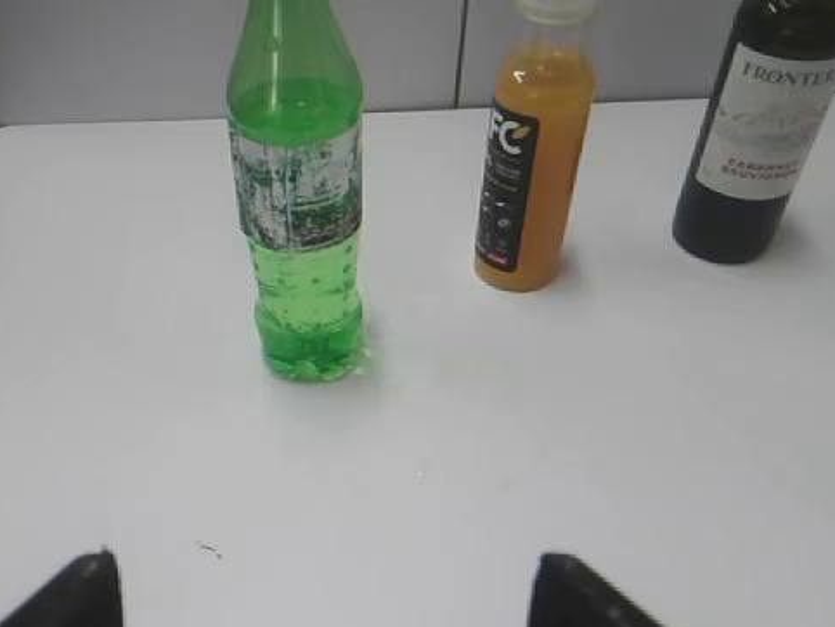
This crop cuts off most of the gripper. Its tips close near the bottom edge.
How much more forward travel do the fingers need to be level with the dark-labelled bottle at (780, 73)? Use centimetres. 34.6
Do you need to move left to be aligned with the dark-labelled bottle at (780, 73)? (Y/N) N
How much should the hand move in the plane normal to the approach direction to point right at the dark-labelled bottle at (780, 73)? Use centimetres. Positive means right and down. (22.6, -7.2)
